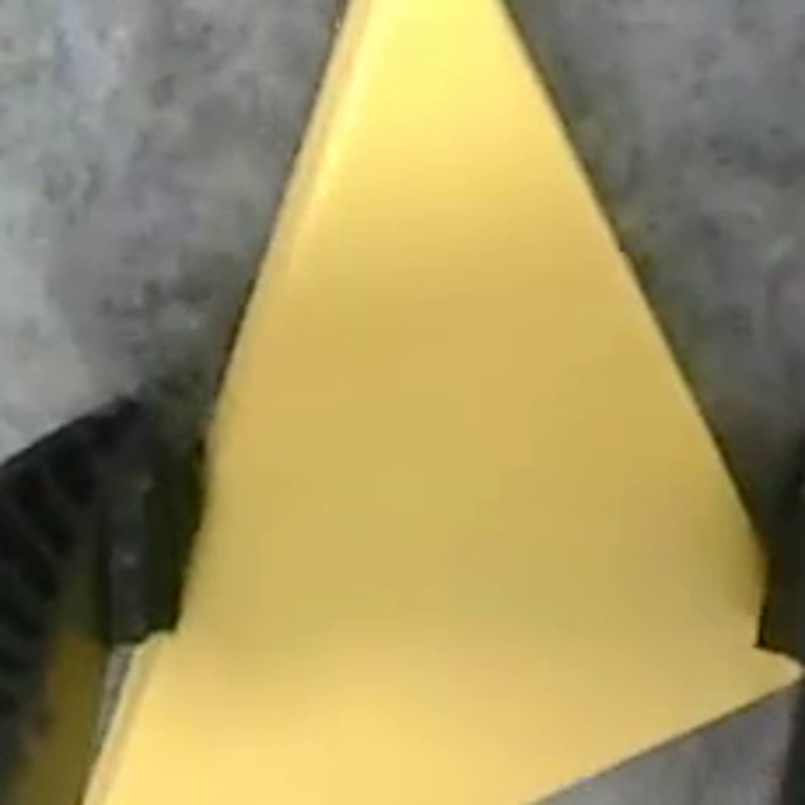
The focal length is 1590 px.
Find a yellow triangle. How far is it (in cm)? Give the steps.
Position in the image: (474, 579)
Endpoints: (210, 434), (755, 613)
Span in the image = sqrt((755 - 210)^2 + (613 - 434)^2) = 574 px
True span ≈ 4.3 cm
Depth = focal length * true span / span in the image = 1590 * 4.3 / 574 = 11.9 cm
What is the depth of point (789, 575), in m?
0.11
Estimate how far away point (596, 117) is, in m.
0.11
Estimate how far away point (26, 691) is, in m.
0.09
